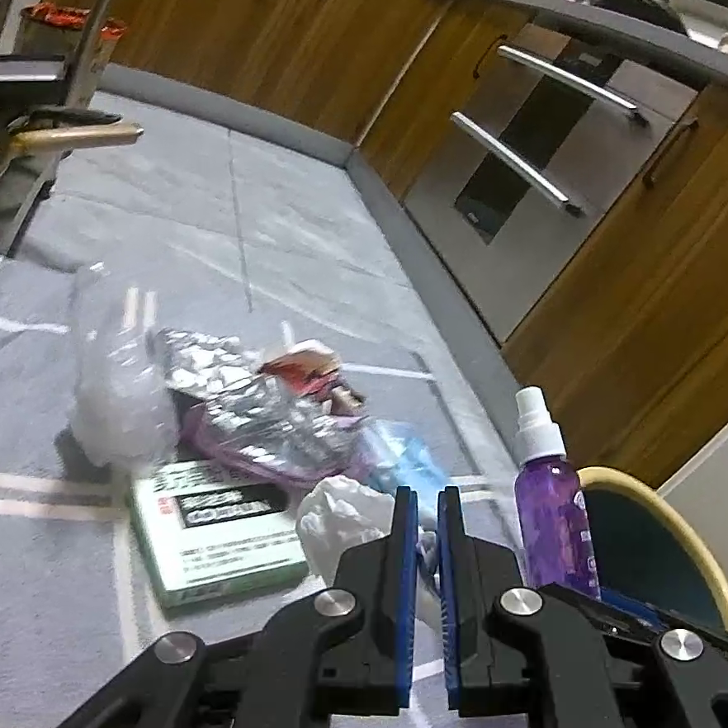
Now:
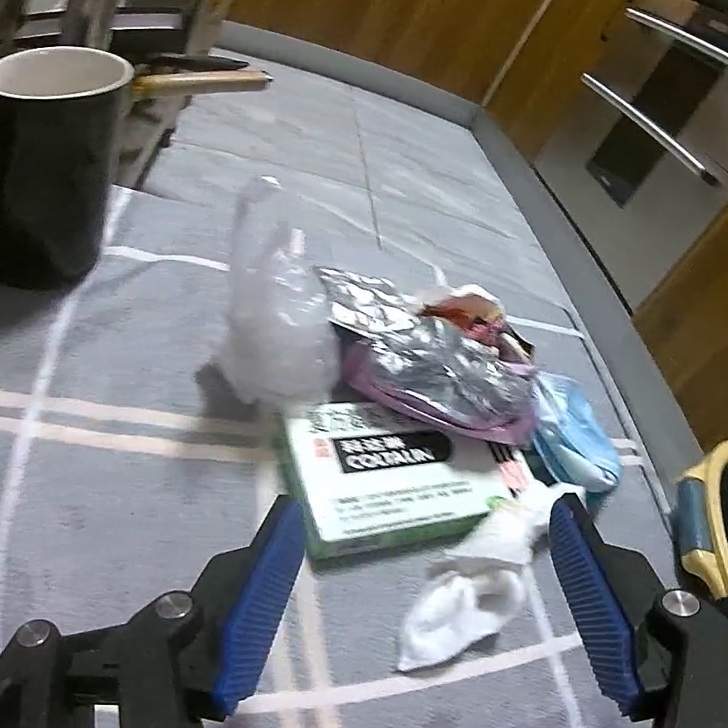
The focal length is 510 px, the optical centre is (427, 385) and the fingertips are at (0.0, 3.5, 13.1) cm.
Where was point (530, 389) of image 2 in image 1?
[359, 439]
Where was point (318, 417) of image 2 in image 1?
[162, 476]
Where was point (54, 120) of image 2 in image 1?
out of view
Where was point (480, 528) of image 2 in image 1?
[315, 573]
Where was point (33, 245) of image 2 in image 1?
out of view
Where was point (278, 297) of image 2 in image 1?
[113, 371]
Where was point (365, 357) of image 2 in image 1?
[201, 419]
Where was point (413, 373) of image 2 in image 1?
[250, 429]
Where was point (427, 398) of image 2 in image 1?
[262, 453]
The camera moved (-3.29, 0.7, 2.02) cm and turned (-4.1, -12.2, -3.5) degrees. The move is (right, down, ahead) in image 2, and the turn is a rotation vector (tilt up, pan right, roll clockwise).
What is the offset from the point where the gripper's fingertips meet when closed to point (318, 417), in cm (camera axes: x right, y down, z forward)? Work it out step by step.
In image 1: (162, 476)
Lens distortion: too large to triangulate
Depth by eye ≈ 23.3 cm
Right of the camera = (x − centre x) × depth ÷ focal length = (318 − 427) × 23.3 ÷ 510 = -5.0 cm
Down from the camera = (y − centre y) × depth ÷ focal length = (417 − 385) × 23.3 ÷ 510 = 1.5 cm
Offset = (right, down, depth) − fingertips = (-5.0, 1.5, 23.3) − (0.0, 3.5, 13.1) = (-5.0, -2.0, 10.2) cm
Between the fingers? no
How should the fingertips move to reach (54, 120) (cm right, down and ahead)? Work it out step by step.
In image 1: out of view, so can't triangulate
Depth by eye ≈ 15.1 cm
Right of the camera ≈ -15.9 cm
Down from the camera ≈ -11.3 cm
Offset = (right, down, depth) − fingertips = (-15.9, -11.3, 15.1) − (0.0, 3.5, 13.1) = (-15.9, -14.8, 2.0) cm
Between the fingers? no
